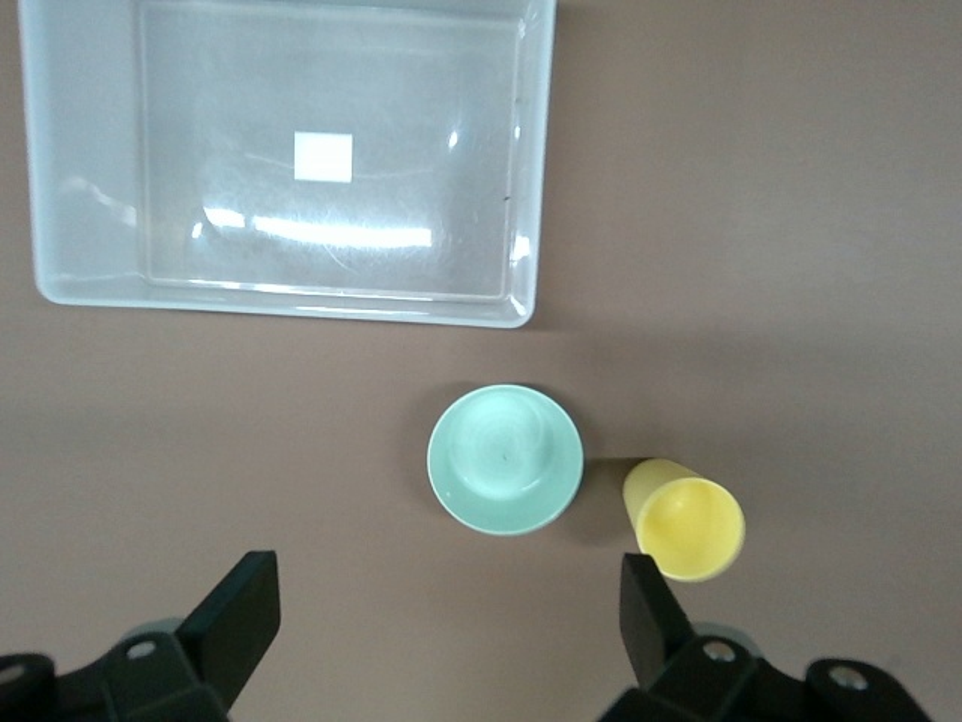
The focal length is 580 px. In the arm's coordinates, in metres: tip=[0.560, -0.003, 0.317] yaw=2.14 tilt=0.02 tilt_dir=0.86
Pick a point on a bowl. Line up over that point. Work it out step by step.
Bowl: at (504, 459)
Going straight down, the gripper lands at: (471, 402)
Error right in the picture ≈ 0.026 m
Error up in the picture ≈ -0.051 m
Picture right, in the arm's axes = (cos(yaw), sin(yaw)) = (cos(2.14), sin(2.14)) = (-0.539, 0.842)
Picture up, in the arm's axes = (-sin(yaw), cos(yaw)) = (-0.842, -0.539)
Move = error right · picture right + error up · picture up = 0.026 · (-0.539, 0.842) + (-0.051) · (-0.842, -0.539) = (0.029, 0.049) m
Goal = tip + move = (0.560, -0.003) + (0.029, 0.049) = (0.589, 0.046) m
Distance to move = √(0.029² + 0.049²) = 0.057 m
Already lined up (within 0.02 m)? 0.057 ≥ 0.02, so no
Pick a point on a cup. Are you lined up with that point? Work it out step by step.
Cup: at (689, 522)
Going straight down, the gripper lands at: (471, 402)
Error right in the picture ≈ 0.169 m
Error up in the picture ≈ -0.094 m
Picture right, in the arm's axes = (cos(yaw), sin(yaw)) = (cos(2.14), sin(2.14)) = (-0.539, 0.842)
Picture up, in the arm's axes = (-sin(yaw), cos(yaw)) = (-0.842, -0.539)
Move = error right · picture right + error up · picture up = 0.169 · (-0.539, 0.842) + (-0.094) · (-0.842, -0.539) = (-0.012, 0.193) m
Goal = tip + move = (0.560, -0.003) + (-0.012, 0.193) = (0.548, 0.190) m
Distance to move = √((-0.012)² + 0.193²) = 0.193 m
Lined up (within 0.02 m)? 0.193 ≥ 0.02, so no
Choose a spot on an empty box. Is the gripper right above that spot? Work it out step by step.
Empty box: at (90, 181)
Going straight down, the gripper lands at: (471, 402)
Error right in the picture ≈ -0.264 m
Error up in the picture ≈ 0.174 m
Picture right, in the arm's axes = (cos(yaw), sin(yaw)) = (cos(2.14), sin(2.14)) = (-0.539, 0.842)
Picture up, in the arm's axes = (-sin(yaw), cos(yaw)) = (-0.842, -0.539)
Move = error right · picture right + error up · picture up = -0.264 · (-0.539, 0.842) + 0.174 · (-0.842, -0.539) = (-0.004, -0.316) m
Goal = tip + move = (0.560, -0.003) + (-0.004, -0.316) = (0.556, -0.319) m
Distance to move = √((-0.004)² + (-0.316)²) = 0.316 m
Lined up (within 0.02 m)? 0.316 ≥ 0.02, so no
